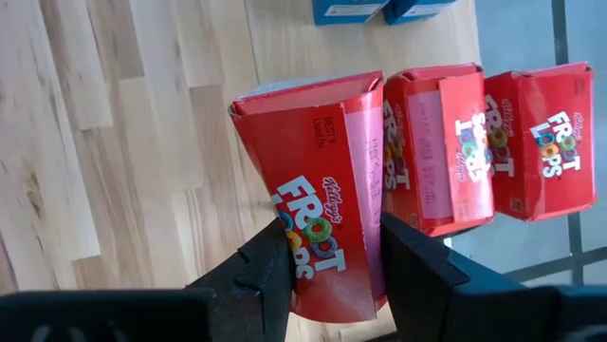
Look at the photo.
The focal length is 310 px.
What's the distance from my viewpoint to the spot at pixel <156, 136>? The spot at pixel <156, 136> appears at a camera distance of 36.0 cm.
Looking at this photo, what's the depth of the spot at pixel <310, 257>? In camera coordinates, the spot at pixel <310, 257> has a depth of 8.7 cm.
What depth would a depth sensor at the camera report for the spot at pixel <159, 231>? The scene depth at the spot at pixel <159, 231> is 36.9 cm.
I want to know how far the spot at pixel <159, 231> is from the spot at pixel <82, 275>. Taking depth into account, the spot at pixel <159, 231> and the spot at pixel <82, 275> are 9.9 cm apart.
